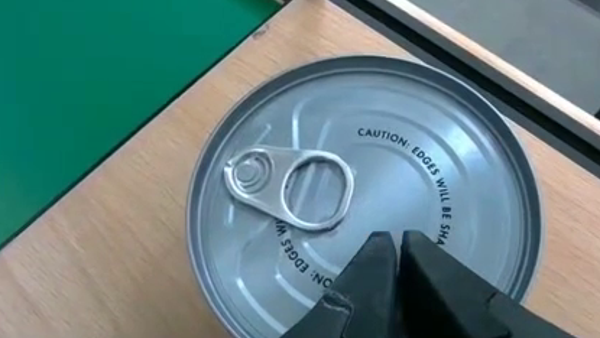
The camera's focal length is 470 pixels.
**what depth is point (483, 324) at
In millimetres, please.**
Roughly 62 millimetres.

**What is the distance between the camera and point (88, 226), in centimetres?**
Maybe 15.1 centimetres.

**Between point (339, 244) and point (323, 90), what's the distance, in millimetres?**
Roughly 43 millimetres in a straight line.

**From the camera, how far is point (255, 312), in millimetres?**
Its depth is about 107 millimetres.

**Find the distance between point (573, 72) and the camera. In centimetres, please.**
Depth: 119.0 centimetres.

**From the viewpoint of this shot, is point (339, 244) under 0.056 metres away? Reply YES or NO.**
NO

